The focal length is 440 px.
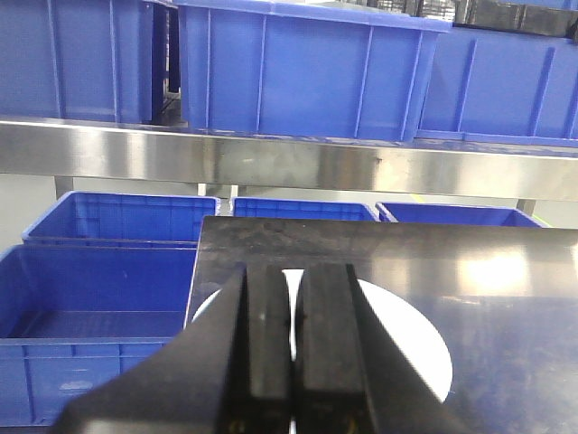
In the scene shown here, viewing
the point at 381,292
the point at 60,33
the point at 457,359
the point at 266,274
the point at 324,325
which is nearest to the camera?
the point at 324,325

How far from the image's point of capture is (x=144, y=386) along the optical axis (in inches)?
2.56

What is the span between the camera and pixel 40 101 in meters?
0.529

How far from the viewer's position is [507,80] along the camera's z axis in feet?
2.269

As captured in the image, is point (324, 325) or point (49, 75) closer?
point (324, 325)

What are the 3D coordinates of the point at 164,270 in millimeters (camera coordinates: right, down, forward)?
(-260, 161, 1032)

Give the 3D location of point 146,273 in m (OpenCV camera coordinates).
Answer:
(-0.301, 0.166, 1.029)

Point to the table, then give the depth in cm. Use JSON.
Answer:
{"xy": [406, 280], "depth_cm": 46.3}

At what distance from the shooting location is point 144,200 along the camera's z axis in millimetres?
1248

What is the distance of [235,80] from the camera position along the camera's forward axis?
58.4 centimetres

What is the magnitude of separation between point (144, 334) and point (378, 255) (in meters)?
0.656

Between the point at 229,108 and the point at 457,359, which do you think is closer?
the point at 457,359

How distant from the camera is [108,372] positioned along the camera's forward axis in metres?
0.738

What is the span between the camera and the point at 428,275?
47.8 centimetres

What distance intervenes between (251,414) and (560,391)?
1.112ft

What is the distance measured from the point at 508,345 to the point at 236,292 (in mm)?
352

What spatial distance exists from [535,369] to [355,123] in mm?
368

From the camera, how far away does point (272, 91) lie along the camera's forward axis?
592 millimetres
